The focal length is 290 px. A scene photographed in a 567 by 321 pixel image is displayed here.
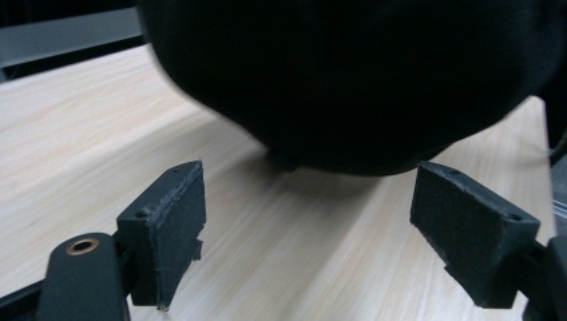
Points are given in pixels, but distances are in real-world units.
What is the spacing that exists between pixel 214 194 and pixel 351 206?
0.401 ft

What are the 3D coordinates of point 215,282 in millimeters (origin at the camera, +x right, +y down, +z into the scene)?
(-46, 83, 198)

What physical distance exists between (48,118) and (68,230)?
0.573 ft

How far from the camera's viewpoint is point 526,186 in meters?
0.30

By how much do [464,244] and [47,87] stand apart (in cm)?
47.1

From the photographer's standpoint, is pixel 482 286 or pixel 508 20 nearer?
pixel 482 286

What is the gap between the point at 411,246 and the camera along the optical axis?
23.4cm

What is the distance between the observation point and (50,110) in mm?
332

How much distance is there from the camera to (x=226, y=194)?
0.26 meters

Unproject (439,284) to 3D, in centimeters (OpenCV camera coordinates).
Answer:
(11.4, 9.0, 21.0)

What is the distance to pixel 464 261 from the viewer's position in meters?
0.08

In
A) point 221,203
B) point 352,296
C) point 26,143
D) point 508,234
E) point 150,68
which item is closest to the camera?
point 508,234

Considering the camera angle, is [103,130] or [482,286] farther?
[103,130]

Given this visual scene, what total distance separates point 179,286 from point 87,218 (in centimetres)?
9.9

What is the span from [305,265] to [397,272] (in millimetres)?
69

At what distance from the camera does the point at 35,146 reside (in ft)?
0.93

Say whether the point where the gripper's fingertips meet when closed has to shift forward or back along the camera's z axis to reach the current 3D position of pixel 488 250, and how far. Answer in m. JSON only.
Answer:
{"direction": "back", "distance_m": 0.045}

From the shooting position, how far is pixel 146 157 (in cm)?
28.6

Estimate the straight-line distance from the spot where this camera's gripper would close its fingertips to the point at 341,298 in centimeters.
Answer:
12.4

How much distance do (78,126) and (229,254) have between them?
0.23 m

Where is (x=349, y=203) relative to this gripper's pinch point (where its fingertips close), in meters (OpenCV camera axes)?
(0.050, 0.032, 0.150)

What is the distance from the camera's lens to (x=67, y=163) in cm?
26.9

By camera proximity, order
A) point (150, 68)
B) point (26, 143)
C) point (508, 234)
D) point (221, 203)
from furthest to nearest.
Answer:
1. point (150, 68)
2. point (26, 143)
3. point (221, 203)
4. point (508, 234)

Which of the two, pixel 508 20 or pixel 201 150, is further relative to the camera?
pixel 201 150

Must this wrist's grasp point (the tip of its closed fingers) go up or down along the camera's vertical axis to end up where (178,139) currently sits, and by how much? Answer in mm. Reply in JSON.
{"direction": "up", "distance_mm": 30}

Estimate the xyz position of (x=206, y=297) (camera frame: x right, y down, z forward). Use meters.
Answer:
(-0.051, 0.090, 0.189)

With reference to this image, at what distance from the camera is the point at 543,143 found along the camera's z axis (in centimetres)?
37.0
